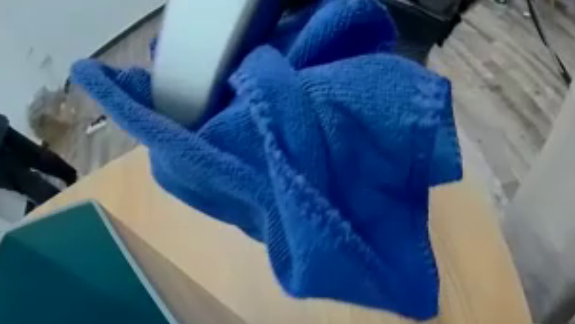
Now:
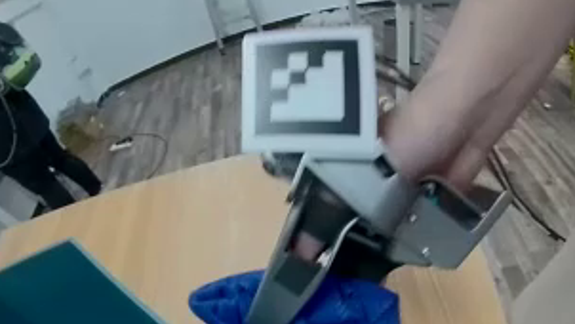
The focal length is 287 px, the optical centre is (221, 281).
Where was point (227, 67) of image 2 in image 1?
hidden
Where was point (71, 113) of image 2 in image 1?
[39, 105]
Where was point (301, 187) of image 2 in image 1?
moved
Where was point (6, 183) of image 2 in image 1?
out of view
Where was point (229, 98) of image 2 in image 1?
hidden
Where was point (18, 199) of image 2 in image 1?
[6, 203]
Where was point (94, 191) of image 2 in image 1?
[72, 179]
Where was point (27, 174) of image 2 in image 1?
[5, 180]
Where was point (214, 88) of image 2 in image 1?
hidden
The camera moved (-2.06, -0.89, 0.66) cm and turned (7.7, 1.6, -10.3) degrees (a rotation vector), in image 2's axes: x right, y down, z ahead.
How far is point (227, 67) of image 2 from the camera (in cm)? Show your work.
In image 1: hidden, so can't triangulate
Depth ~ 259.7 cm
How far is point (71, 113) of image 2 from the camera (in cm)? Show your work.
In image 1: (39, 105)
Lens distortion: too large to triangulate
Depth ~ 258.0 cm
